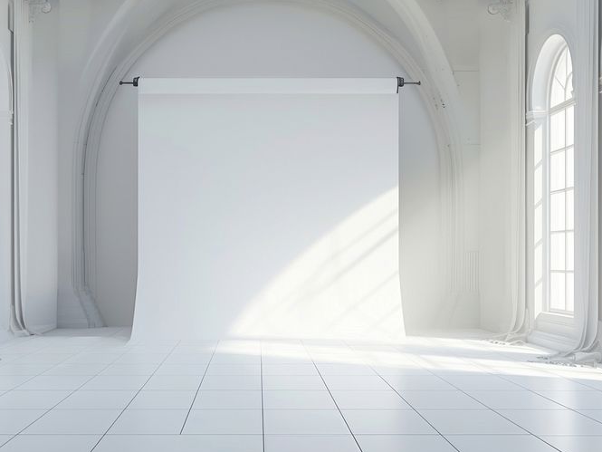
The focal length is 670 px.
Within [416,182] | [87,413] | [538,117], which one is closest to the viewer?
[87,413]

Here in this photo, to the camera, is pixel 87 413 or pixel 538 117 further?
pixel 538 117

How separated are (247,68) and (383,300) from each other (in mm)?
3453

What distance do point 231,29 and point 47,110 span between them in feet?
8.19

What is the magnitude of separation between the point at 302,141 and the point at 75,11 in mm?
3272

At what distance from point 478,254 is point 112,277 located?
14.8 ft

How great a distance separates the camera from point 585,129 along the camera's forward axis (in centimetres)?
589

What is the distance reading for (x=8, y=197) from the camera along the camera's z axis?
695 centimetres

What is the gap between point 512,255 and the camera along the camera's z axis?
7296mm

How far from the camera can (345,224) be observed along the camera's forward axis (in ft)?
23.8

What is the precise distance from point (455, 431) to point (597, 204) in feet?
10.7

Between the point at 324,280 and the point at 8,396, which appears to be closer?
the point at 8,396

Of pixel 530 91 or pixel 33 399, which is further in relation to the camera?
pixel 530 91

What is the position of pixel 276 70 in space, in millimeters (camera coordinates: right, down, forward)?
(-313, -1963, 8564)

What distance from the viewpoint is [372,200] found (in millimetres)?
7288

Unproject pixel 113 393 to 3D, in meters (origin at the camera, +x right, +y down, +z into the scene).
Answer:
(-1.16, 1.03, 4.08)

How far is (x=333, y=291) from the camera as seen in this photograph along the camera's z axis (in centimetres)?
719

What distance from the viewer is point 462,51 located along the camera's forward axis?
27.6 feet

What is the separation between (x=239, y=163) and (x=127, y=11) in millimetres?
2485

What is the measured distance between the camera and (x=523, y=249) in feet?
23.4

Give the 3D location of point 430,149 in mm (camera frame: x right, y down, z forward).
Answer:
(1626, -967, 8637)

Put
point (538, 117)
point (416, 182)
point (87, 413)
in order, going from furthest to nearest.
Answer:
point (416, 182) → point (538, 117) → point (87, 413)

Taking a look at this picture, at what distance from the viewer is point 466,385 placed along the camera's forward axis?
4.49 metres
